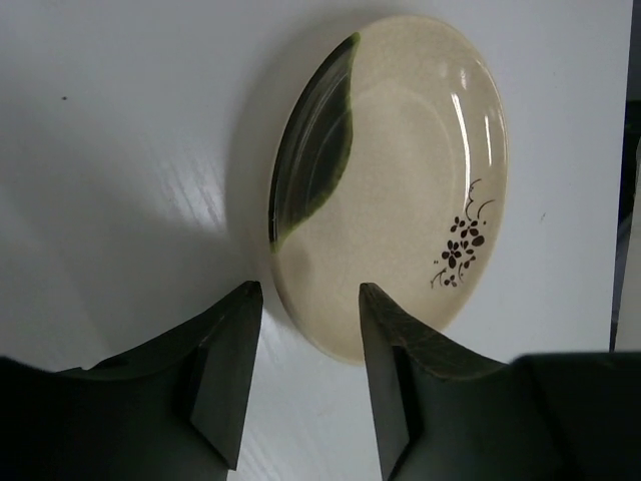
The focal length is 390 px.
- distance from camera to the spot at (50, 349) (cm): 10.7
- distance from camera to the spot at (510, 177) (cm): 24.1
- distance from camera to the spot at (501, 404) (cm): 4.1
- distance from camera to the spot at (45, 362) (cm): 10.7
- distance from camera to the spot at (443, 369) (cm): 6.7
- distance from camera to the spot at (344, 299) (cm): 16.6
